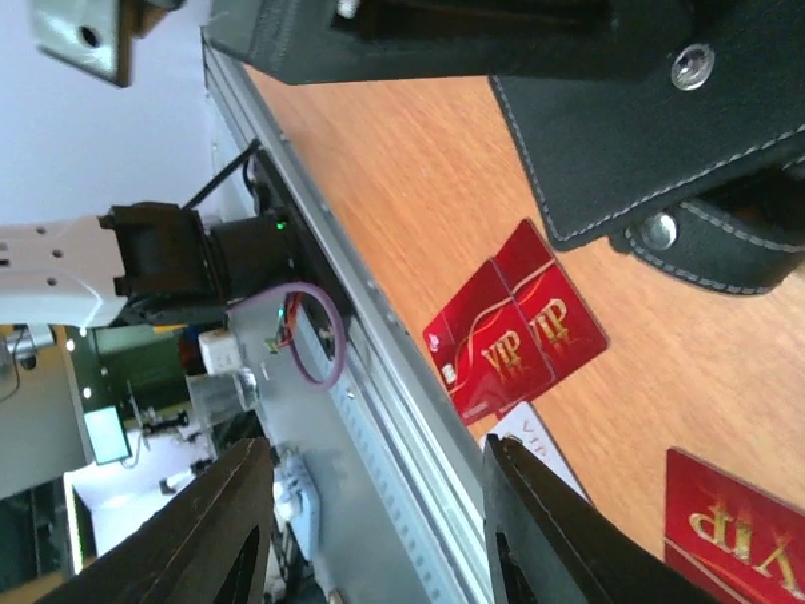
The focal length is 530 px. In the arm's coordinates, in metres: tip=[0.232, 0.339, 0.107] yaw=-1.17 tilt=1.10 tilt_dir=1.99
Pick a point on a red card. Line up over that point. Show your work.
Red card: at (489, 360)
Going straight down, the gripper lands at: (716, 335)
Error right in the image ≈ -0.085 m
Error up in the image ≈ -0.062 m
Image right, in the arm's axes = (cos(yaw), sin(yaw)) = (cos(-1.17), sin(-1.17)) = (0.390, -0.921)
Image up, in the arm's axes = (-sin(yaw), cos(yaw)) = (0.921, 0.390)
Move = error right × image right + error up × image up = -0.085 × (0.390, -0.921) + (-0.062) × (0.921, 0.390) = (-0.090, 0.054) m
Goal = tip + move = (0.232, 0.339) + (-0.090, 0.054) = (0.142, 0.393) m
Distance to move = √((-0.090)² + 0.054²) = 0.105 m
Lined up before the move (within 0.02 m)? 0.105 ≥ 0.02, so no
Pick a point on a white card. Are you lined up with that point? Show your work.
White card: at (521, 422)
Going straight down, the gripper lands at: (716, 335)
Error right in the image ≈ -0.062 m
Error up in the image ≈ -0.080 m
Image right, in the arm's axes = (cos(yaw), sin(yaw)) = (cos(-1.17), sin(-1.17)) = (0.390, -0.921)
Image up, in the arm's axes = (-sin(yaw), cos(yaw)) = (0.921, 0.390)
Move = error right × image right + error up × image up = -0.062 × (0.390, -0.921) + (-0.080) × (0.921, 0.390) = (-0.098, 0.026) m
Goal = tip + move = (0.232, 0.339) + (-0.098, 0.026) = (0.134, 0.365) m
Distance to move = √((-0.098)² + 0.026²) = 0.101 m
Lined up (within 0.02 m)? 0.101 ≥ 0.02, so no
